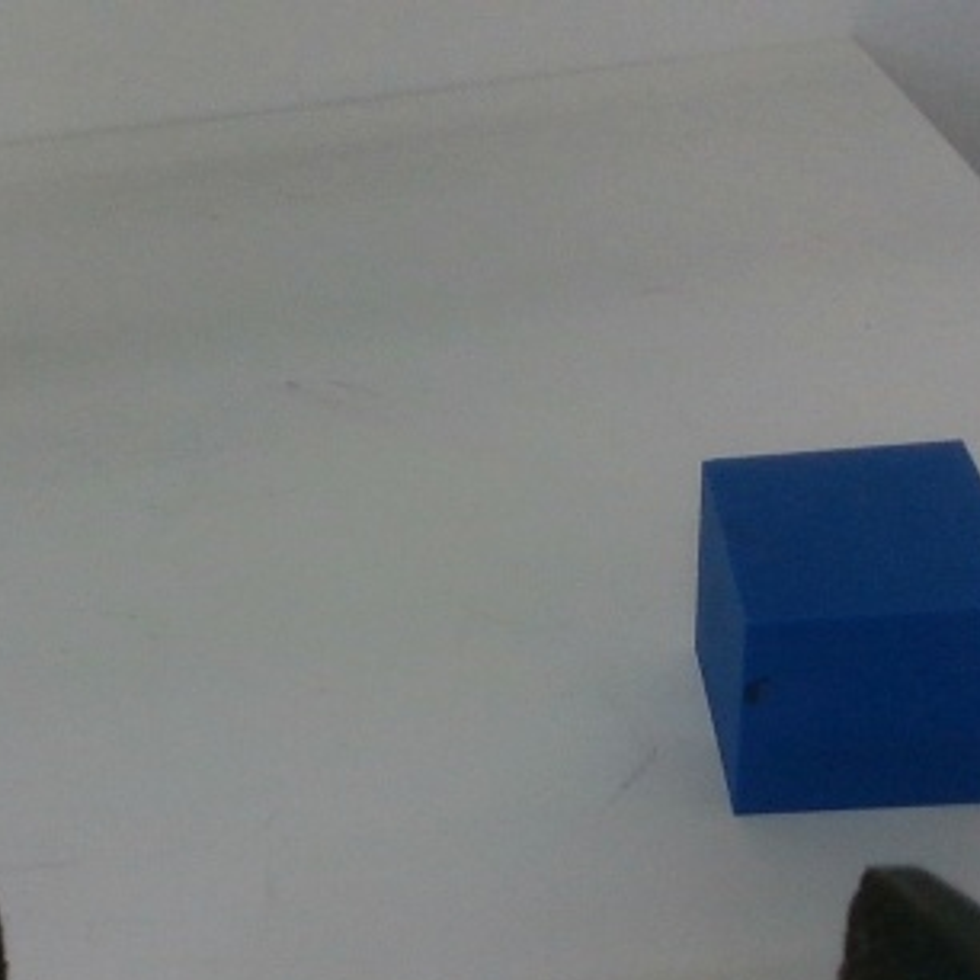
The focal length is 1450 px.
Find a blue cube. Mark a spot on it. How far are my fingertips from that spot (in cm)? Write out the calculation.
Where the fingertips would meet: pixel (427, 959), depth ≈ 11.9 cm
Blue cube: pixel (869, 626), depth ≈ 25.5 cm
Ahead = object depth - fingertip depth = 25.5 - 11.9 = 13.6 cm
Right of the fingertips ≈ 8.5 cm
Down from the fingertips ≈ -2.2 cm
Straight-line distance = √(ahead² + right² + down²) = √(13.6² + 8.5² + (-2.2)²) = 16.2 cm
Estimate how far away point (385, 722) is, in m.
0.319
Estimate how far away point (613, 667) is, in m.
0.324
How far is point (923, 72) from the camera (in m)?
0.602
